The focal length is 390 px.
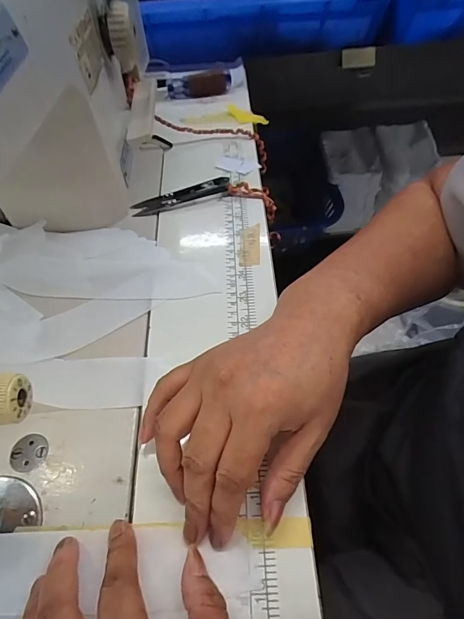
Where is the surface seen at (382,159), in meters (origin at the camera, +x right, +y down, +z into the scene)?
(0.357, -0.356, 0.911)

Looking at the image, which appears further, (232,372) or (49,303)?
(49,303)

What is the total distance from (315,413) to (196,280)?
0.550 ft

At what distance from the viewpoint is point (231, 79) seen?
528mm

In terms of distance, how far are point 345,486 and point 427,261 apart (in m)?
0.24

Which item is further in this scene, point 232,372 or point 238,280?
point 238,280

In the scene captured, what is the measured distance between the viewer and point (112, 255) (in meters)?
0.35

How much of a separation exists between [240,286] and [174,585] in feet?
0.70

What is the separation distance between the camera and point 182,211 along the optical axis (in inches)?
15.33

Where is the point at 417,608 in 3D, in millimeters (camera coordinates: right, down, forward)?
(133, 214, 276)

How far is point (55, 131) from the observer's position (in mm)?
295

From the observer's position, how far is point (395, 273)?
0.951 feet

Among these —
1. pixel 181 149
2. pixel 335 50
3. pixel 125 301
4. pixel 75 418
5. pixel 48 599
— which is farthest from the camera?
pixel 335 50

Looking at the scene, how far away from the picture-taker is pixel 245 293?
1.080ft

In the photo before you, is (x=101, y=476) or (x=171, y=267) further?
(x=171, y=267)

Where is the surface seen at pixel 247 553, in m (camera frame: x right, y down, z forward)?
(0.009, 0.140, 0.221)

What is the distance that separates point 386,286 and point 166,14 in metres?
0.52

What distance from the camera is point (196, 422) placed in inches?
8.50

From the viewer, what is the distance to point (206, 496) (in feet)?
0.70

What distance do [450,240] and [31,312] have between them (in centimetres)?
34.9

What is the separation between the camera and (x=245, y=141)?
0.46 meters

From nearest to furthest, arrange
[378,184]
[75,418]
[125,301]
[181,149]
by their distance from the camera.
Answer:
[75,418] → [125,301] → [181,149] → [378,184]

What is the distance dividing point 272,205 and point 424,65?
515 millimetres
